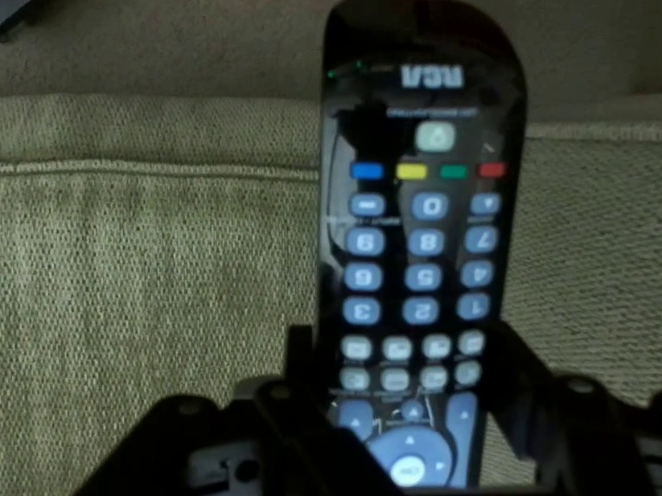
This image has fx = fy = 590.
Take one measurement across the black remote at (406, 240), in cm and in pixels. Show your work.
True span ≈ 4.5 cm
Endpoints: (319, 237), (508, 245)
Apparent span = √((508 − 319)² + (245 − 237)²) = 189 px
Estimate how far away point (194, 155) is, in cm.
33.0
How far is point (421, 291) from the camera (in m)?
0.14
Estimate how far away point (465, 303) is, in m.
0.14
